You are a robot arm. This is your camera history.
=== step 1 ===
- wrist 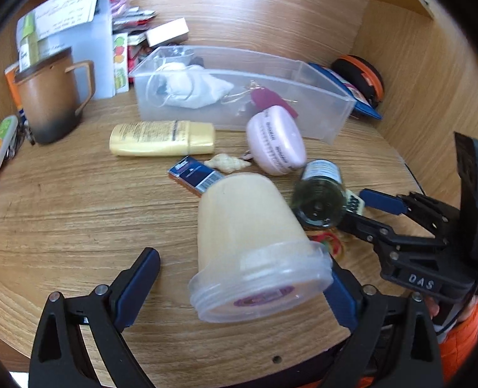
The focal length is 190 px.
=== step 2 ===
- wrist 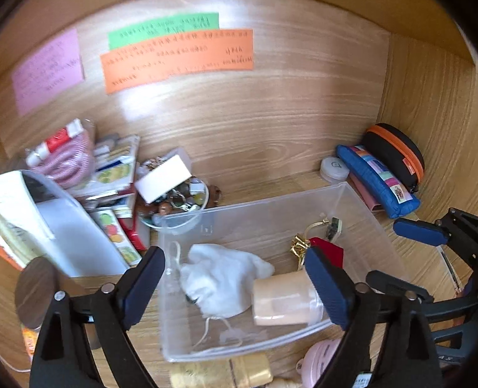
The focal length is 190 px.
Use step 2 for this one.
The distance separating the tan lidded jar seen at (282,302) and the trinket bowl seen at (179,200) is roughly 18.0 centimeters.
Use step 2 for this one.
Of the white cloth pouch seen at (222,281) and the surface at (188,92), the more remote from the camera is the surface at (188,92).
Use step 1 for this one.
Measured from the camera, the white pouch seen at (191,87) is 16.1 centimeters away.
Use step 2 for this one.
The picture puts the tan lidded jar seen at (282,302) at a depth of 15.4 centimeters.
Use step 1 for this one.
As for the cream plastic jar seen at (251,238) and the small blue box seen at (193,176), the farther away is the small blue box.
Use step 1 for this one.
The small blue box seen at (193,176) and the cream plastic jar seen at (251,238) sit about 9.6 centimeters from each other.
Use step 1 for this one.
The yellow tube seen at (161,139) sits 15.6 centimeters from the camera.
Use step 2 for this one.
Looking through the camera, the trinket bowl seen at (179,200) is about 25.1 centimeters away.
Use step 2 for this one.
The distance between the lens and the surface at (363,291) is 6.4 centimeters.
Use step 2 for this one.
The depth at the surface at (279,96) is 27.3 centimeters.
